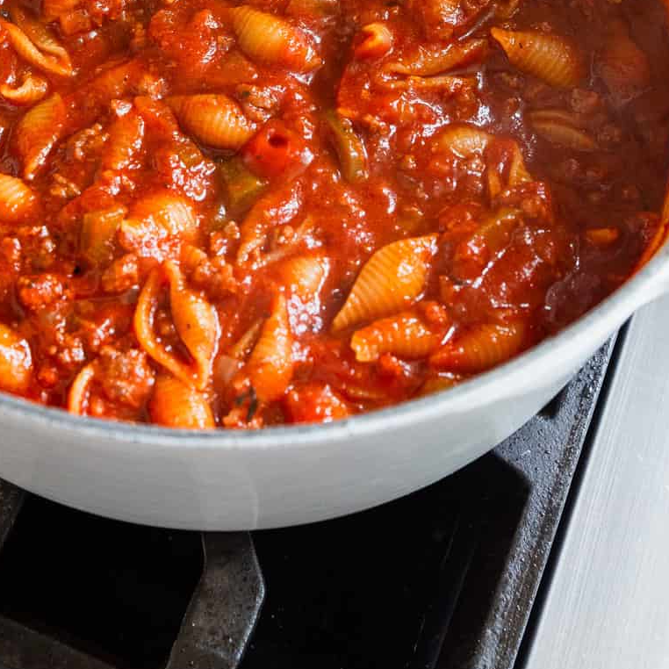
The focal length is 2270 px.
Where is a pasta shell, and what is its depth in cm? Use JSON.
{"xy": [196, 327], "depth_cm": 57.5}
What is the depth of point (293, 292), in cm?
58.4
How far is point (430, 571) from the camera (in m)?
0.571
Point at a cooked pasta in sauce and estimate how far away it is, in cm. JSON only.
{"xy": [218, 80], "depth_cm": 62.6}
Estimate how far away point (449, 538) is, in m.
0.575
